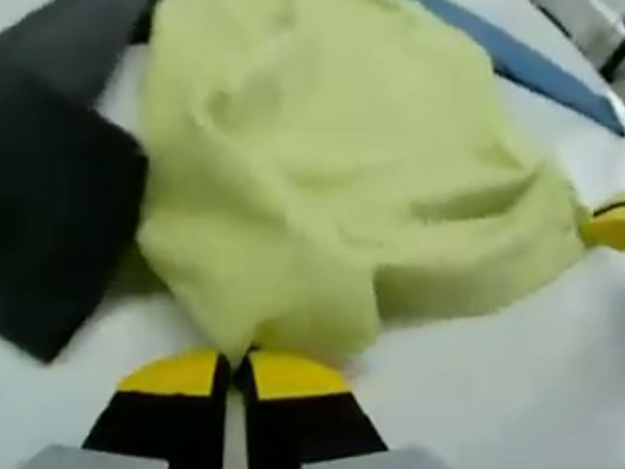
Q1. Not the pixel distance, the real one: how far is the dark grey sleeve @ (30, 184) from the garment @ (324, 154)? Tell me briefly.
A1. Approximately 4.9 in.

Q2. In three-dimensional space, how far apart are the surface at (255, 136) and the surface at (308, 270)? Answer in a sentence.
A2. They're about 2.6 in apart.

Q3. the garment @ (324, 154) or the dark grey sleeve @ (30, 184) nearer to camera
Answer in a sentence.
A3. The dark grey sleeve is closer to the camera.

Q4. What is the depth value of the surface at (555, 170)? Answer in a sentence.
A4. It's about 10.7 in away.

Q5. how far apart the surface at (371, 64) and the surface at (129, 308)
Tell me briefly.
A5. Roughly 8.6 in.

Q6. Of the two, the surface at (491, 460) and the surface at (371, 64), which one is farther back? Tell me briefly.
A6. The surface at (371, 64), I'd say.

